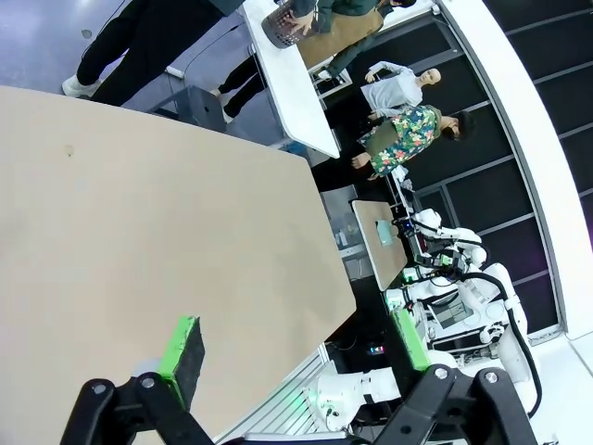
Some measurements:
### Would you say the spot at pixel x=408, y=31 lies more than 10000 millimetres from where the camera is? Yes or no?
no

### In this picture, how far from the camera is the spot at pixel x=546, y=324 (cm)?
~391.3 centimetres

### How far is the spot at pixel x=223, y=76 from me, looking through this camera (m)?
~2.627 metres

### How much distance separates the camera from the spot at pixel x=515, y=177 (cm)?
~411.0 centimetres

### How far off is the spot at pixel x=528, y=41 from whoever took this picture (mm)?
~3541 millimetres

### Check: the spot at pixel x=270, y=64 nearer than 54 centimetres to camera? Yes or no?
no

